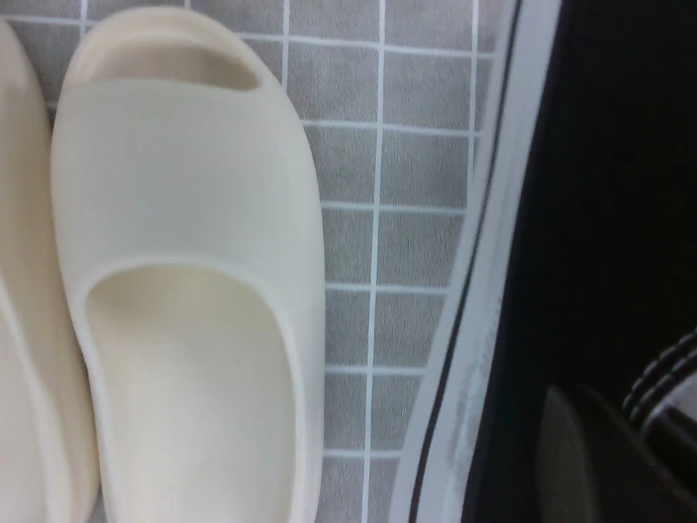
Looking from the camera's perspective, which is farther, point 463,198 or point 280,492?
point 463,198

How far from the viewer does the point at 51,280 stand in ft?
0.912

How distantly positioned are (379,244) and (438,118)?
71 mm

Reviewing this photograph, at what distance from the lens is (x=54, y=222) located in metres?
0.260

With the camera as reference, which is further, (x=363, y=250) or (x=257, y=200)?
(x=363, y=250)

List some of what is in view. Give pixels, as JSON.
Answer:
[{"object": "held sneaker", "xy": [632, 219]}]

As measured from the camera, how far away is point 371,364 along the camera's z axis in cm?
32.2

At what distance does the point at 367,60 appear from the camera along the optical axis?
33.1 centimetres

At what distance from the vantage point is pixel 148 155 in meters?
0.247

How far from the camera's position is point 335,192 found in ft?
1.065

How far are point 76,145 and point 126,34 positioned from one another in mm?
67

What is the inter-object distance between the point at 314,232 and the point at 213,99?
0.070 m

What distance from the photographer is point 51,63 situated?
0.312 meters

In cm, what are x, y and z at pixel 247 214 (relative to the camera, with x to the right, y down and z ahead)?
(-3.9, -1.8, 25.0)

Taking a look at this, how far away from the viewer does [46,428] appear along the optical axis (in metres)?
0.268

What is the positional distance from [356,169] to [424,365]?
0.103 m

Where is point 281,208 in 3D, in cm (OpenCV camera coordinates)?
(-2.7, -2.2, 26.6)

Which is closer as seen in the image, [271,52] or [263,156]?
[263,156]
